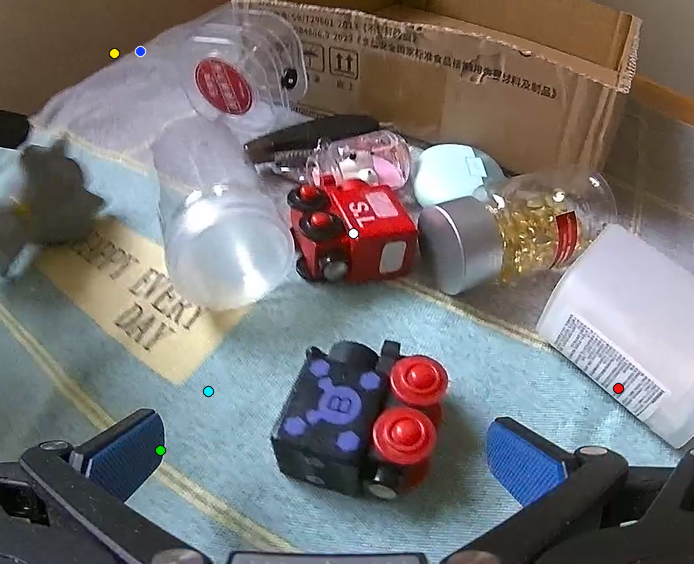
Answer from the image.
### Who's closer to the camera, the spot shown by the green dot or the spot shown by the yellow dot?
The spot shown by the green dot.

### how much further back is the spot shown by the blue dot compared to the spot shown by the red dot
0.235 meters.

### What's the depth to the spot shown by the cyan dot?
0.190 meters.

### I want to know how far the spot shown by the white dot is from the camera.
0.211 meters.

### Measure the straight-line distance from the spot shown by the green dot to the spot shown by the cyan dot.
0.071 meters.

